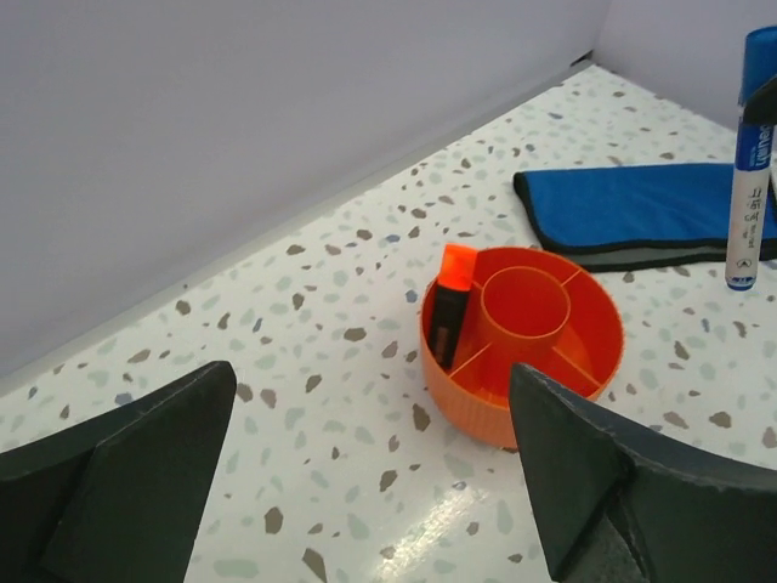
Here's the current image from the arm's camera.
Query: How far does the orange highlighter at (449, 299) sit to either side of the jaws, in meters? Reply in plain English.
Result: Something like 0.051 m to the right.
Query: Horizontal alignment with the blue-capped pen at (746, 181) requires moving which way, left or right? Reply in plain English.
Result: From what I can see, right.
Query: How far should I advance the hand so its fingertips are level with the blue-capped pen at (746, 181), in meters? Reply in plain English.
Result: Approximately 0.120 m.
Query: How far ahead of the fingertips is the orange highlighter at (449, 299), measured along the gripper's pointing direction, in meters? Reply in plain English.
Result: 0.164 m in the pointing direction.
